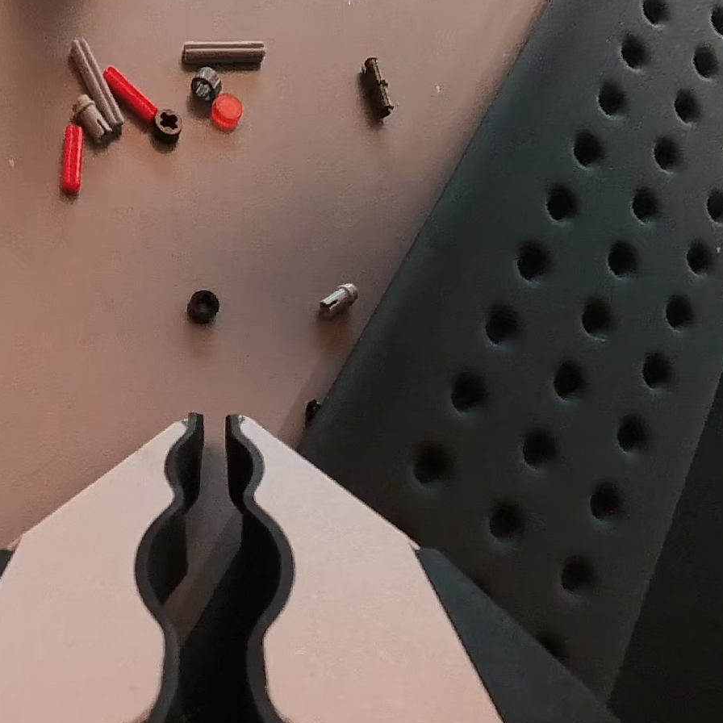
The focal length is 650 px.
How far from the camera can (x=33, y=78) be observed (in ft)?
0.537

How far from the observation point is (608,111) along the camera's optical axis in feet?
0.758

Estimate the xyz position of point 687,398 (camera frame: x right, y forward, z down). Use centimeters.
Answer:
(8.4, 20.3, 1.5)

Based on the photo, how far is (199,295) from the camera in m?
0.162

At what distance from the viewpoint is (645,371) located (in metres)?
0.205

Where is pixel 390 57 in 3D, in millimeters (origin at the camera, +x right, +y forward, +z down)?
(3, 225, -86)

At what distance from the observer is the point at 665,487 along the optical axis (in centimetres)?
18.9

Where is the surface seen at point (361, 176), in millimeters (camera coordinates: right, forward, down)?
(-5, 205, -49)

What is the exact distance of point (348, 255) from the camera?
0.635 ft

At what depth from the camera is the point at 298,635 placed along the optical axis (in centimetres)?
7.5

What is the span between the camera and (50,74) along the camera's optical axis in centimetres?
16.6

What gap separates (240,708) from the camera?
11.9 centimetres
